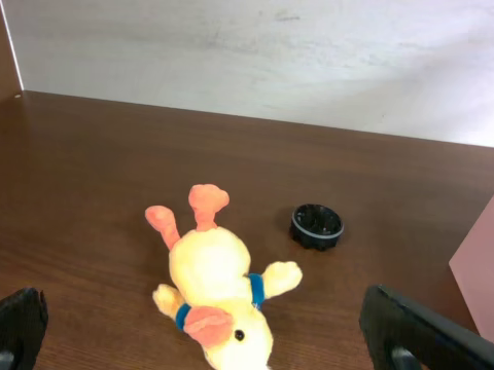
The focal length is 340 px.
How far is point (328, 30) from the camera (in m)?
0.510
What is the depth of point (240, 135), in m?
0.557
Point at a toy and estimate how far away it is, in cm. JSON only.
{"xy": [212, 304], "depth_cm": 23.8}
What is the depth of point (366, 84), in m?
0.540
